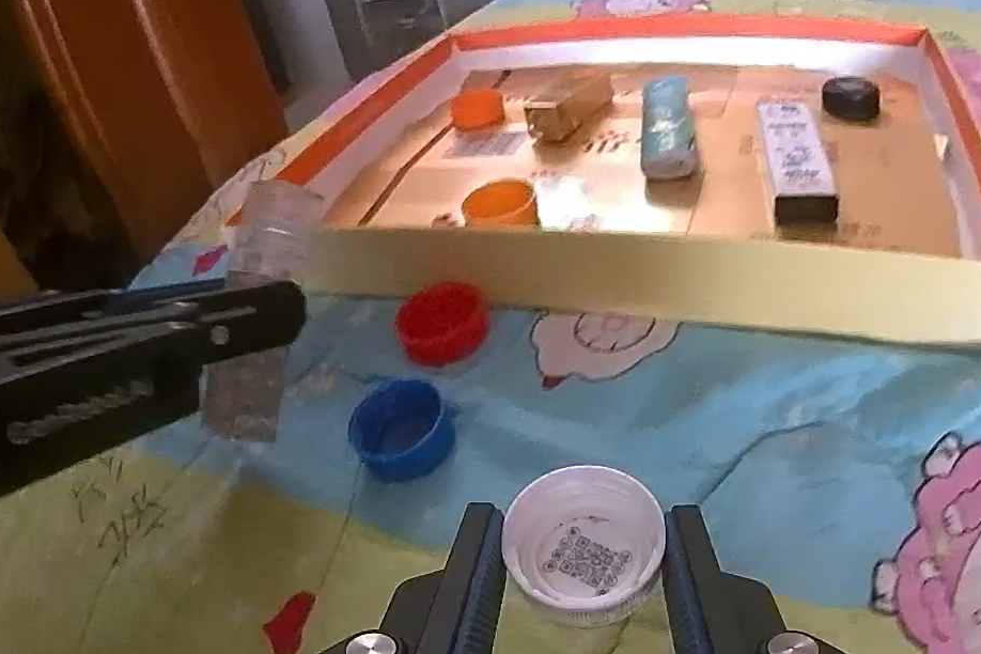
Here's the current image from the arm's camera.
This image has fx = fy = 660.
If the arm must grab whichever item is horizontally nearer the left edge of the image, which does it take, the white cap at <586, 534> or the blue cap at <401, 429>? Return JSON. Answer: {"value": "the blue cap"}
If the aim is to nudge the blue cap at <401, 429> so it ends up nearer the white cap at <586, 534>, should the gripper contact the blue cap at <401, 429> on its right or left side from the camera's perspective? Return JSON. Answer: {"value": "left"}
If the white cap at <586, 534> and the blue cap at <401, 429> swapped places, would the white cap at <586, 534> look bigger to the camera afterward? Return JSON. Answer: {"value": "no"}
